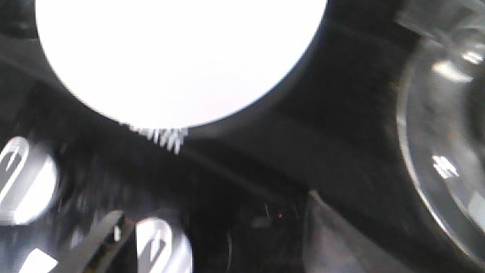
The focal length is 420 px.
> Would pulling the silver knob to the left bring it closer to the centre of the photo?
No.
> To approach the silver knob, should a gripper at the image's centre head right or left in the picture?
Left.
